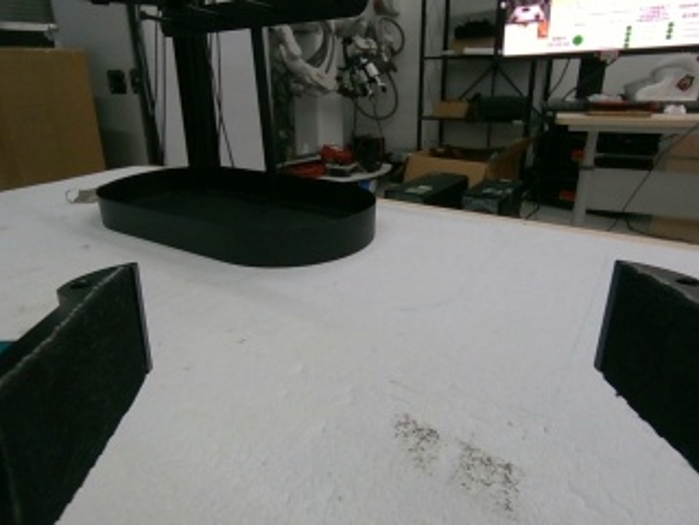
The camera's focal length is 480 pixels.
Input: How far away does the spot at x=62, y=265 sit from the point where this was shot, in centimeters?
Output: 35 centimeters
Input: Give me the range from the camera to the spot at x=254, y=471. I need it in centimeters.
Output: 17 centimeters
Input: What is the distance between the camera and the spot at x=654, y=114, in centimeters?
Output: 128 centimeters
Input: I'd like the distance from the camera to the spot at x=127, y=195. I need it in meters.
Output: 0.50 meters
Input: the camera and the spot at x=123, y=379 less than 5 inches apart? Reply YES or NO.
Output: YES
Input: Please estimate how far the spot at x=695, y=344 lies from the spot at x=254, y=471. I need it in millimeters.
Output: 141 millimeters
